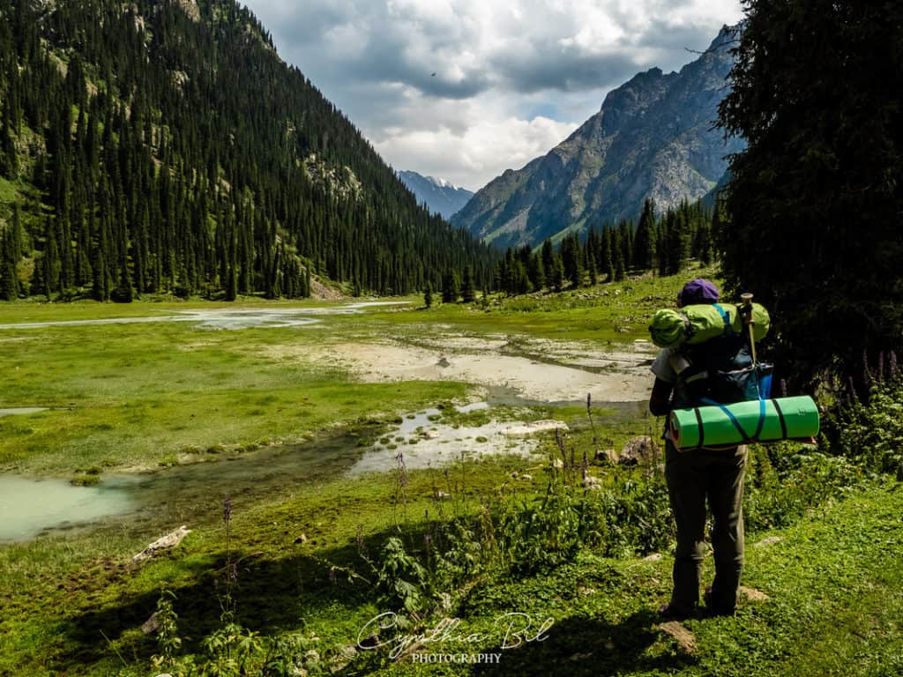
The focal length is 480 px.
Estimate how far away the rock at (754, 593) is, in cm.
525.4
